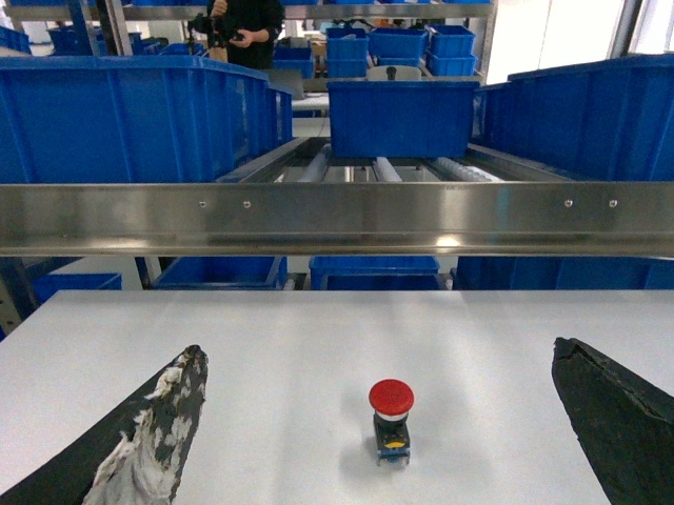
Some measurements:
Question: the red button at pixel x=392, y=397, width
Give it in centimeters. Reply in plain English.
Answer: Measured across, the red button at pixel x=392, y=397 comes to 4 cm.

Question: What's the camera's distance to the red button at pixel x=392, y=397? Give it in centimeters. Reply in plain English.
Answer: From the viewpoint of this photo, the red button at pixel x=392, y=397 is 36 cm away.

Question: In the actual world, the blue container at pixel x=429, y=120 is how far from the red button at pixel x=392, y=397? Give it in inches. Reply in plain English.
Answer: The estimated distance from the red button at pixel x=392, y=397 to the blue container at pixel x=429, y=120 is 30 in.

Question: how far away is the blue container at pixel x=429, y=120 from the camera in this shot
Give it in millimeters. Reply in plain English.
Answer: The blue container at pixel x=429, y=120 is at a depth of 976 mm.

